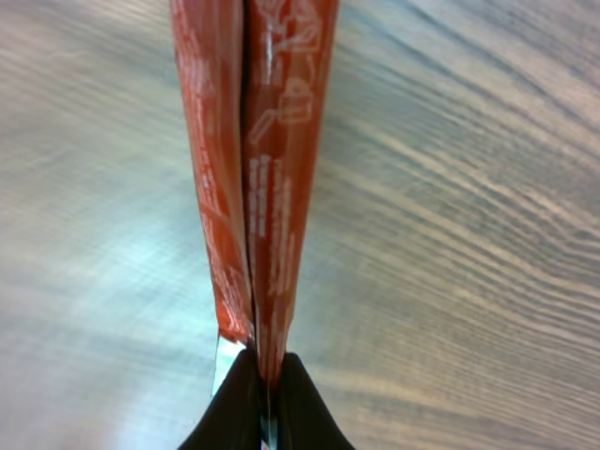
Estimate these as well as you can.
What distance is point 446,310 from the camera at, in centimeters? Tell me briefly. Point 446,310 appears at a camera distance of 16.2 centimeters.
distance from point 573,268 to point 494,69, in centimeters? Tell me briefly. Measured point to point, point 573,268 and point 494,69 are 8.1 centimeters apart.
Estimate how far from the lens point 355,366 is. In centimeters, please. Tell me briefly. The distance between the lens and point 355,366 is 17.4 centimeters.
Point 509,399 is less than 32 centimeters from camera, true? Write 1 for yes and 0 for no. 1
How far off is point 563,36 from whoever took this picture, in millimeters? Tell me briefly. Point 563,36 sits 124 millimeters from the camera.
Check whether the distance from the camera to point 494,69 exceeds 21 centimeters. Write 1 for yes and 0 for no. 0
